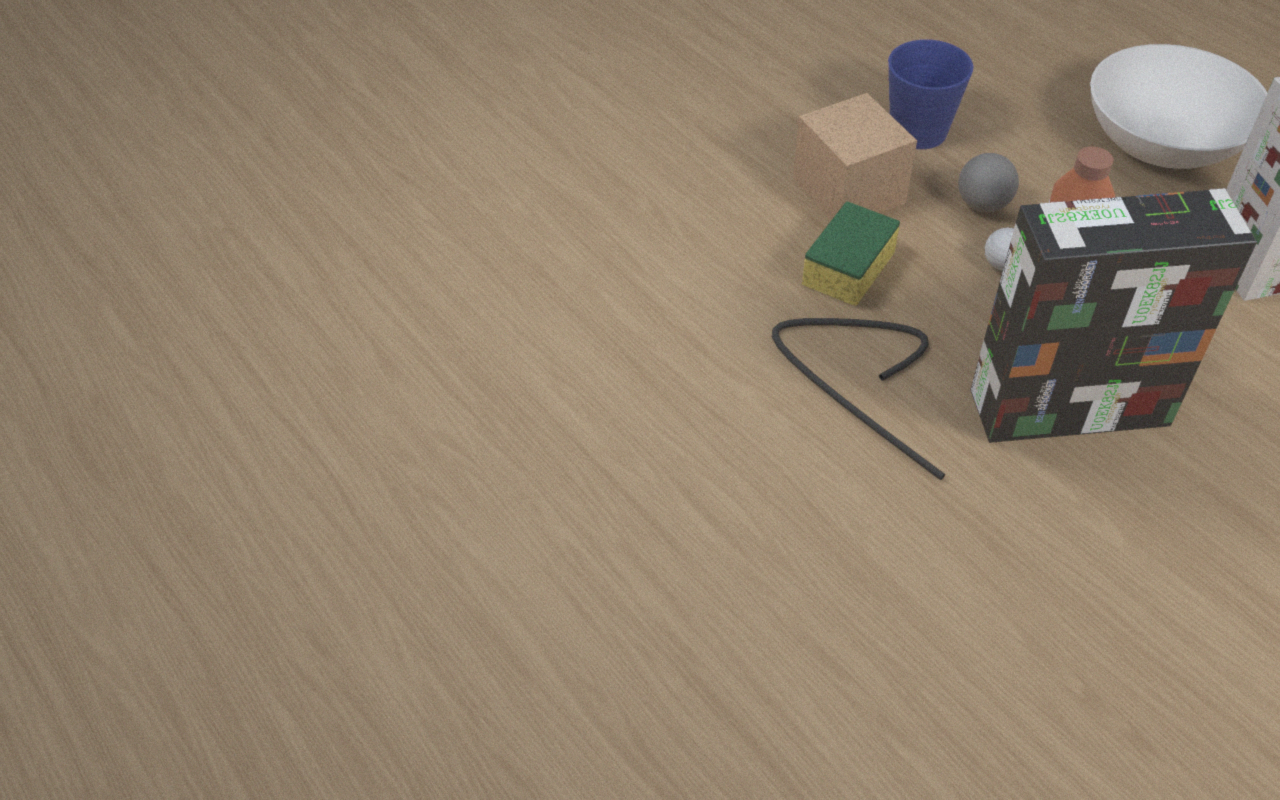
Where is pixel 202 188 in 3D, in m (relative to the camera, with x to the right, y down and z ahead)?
(-0.443, -0.214, 1.307)

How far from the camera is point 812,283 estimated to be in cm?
119.1

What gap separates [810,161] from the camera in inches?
49.35

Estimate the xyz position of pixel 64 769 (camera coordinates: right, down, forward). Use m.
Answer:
(-0.403, 0.259, 0.904)

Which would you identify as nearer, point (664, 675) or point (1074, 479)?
point (664, 675)

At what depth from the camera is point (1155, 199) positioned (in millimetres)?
956

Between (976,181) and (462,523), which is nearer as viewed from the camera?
(462,523)

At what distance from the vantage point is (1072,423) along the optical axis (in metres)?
1.07

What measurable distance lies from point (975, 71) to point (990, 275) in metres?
0.32

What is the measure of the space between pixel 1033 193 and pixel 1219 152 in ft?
0.57

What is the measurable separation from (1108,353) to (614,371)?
40.9 cm

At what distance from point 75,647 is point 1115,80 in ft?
3.67

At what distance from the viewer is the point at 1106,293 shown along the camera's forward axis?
95.1cm

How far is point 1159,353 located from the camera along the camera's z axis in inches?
39.76

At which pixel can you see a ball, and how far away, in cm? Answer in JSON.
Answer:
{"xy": [988, 182], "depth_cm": 122.2}

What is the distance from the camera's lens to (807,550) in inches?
39.83

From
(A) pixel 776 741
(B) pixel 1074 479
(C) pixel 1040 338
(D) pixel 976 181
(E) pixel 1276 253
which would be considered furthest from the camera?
(D) pixel 976 181

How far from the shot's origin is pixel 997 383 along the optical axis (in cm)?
104.2
